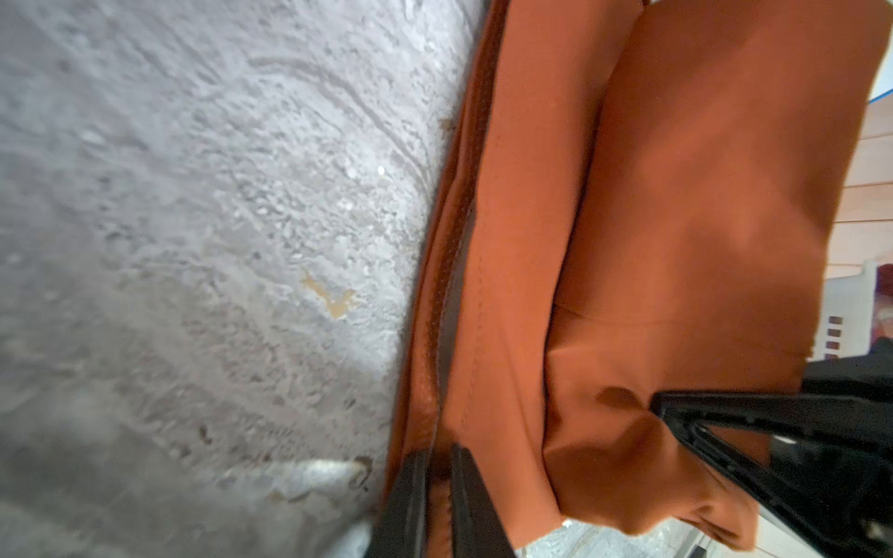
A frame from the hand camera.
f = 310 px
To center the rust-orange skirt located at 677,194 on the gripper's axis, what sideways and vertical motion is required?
Right 3.2 inches / up 2.6 inches.

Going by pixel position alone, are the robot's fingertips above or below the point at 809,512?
Above.

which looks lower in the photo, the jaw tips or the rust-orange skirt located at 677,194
The jaw tips.

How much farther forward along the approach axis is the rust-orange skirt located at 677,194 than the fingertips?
1.8 inches.

